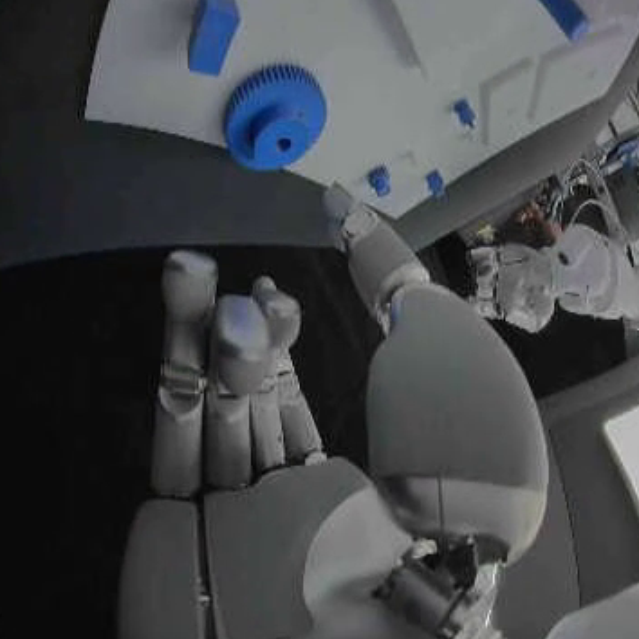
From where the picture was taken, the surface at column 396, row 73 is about 12.4 centimeters away.
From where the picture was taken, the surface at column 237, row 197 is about 20.2 centimeters away.
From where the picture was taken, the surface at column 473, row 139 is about 22.1 centimeters away.
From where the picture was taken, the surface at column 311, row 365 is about 68.1 centimeters away.
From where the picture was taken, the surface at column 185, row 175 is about 15.1 centimeters away.
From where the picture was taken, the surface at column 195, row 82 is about 9.1 centimeters away.
